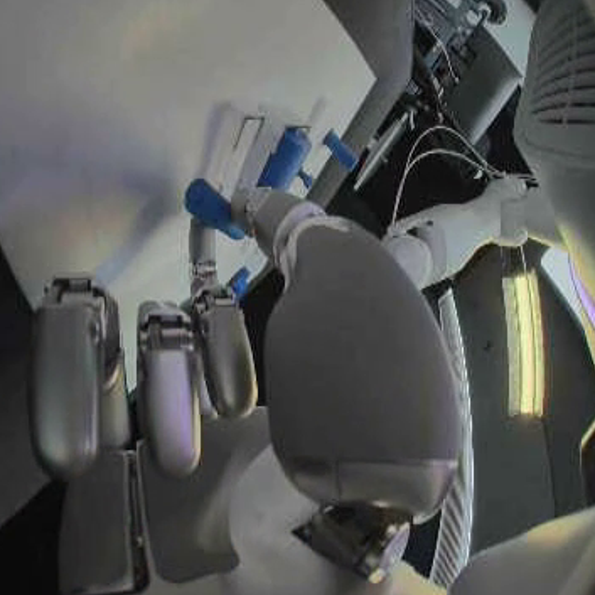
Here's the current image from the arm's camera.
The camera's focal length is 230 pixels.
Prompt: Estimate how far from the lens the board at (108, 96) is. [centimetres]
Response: 4.5 cm.

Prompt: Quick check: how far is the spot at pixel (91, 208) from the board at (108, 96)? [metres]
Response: Around 0.041 m, point to point.

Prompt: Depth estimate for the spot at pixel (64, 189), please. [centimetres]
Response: The spot at pixel (64, 189) sits about 5.0 cm away.

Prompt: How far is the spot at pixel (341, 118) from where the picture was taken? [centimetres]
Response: Depth: 25.2 cm.

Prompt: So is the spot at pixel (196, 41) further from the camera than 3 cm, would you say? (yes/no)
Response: Yes

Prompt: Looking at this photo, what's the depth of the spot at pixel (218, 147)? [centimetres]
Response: The camera is 11.2 cm from the spot at pixel (218, 147).

